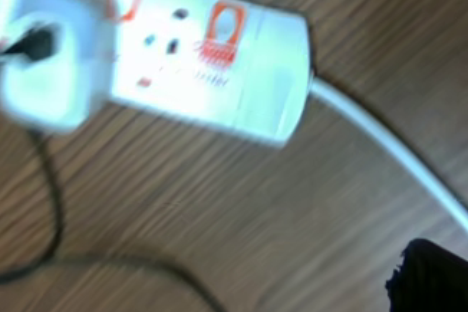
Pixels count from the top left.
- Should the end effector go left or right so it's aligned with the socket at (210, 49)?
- Right
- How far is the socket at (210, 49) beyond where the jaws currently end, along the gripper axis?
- 15.1cm
